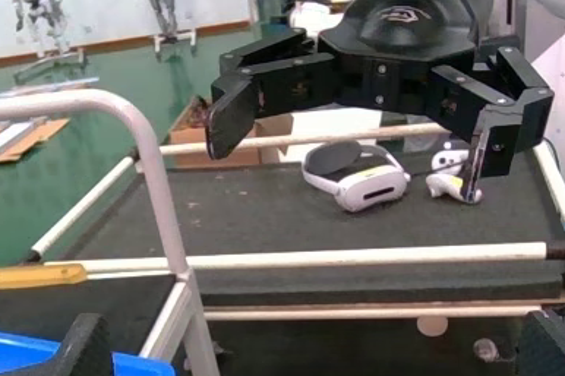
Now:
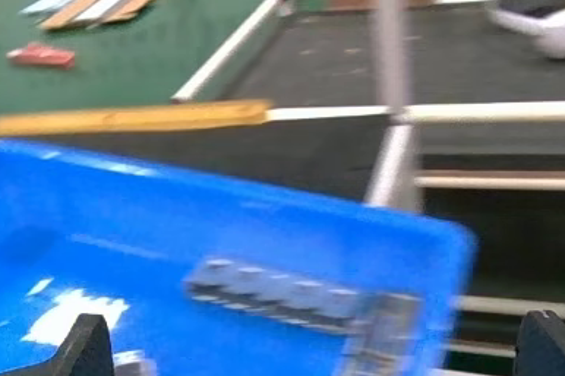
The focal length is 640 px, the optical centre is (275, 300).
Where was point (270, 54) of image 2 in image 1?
[122, 207]
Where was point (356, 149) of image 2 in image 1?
[142, 303]
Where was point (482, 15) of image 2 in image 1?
[300, 174]
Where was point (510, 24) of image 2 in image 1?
[315, 183]
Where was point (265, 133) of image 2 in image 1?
[77, 291]
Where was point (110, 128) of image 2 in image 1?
out of view
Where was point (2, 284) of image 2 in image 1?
out of view
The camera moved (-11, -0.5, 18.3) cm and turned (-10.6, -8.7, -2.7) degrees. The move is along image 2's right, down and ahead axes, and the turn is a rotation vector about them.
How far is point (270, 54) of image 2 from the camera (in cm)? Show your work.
Match in image 1: (122, 207)
Lens distortion: small
With the camera's turn undone = (122, 207) rotated by (10.6, 8.7, 2.7) degrees = (225, 80)
Shift in x = 225 - 270 = -45 px
Pixels from centre = 225 - 275 = -50 px
Depth = (focal length · move right - pixels from centre · move ahead) / shift = (640 · (-11) - (-50) · 18.3) / (-45) = (-7040 - (-915)) / (-45) = -6125 / (-45) = 136.1 cm
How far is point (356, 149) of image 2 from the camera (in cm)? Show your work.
Match in image 1: (142, 303)
Lens distortion: small
With the camera's turn undone = (142, 303) rotated by (10.6, 8.7, 2.7) degrees = (243, 180)
Shift in x = 243 - 356 = -113 px
Pixels from centre = 243 - 275 = -32 px
Depth = (focal length · move right - pixels from centre · move ahead) / shift = (640 · (-11) - (-32) · 18.3) / (-113) = (-7040 - (-585.6)) / (-113) = -6454.4 / (-113) = 57.1 cm
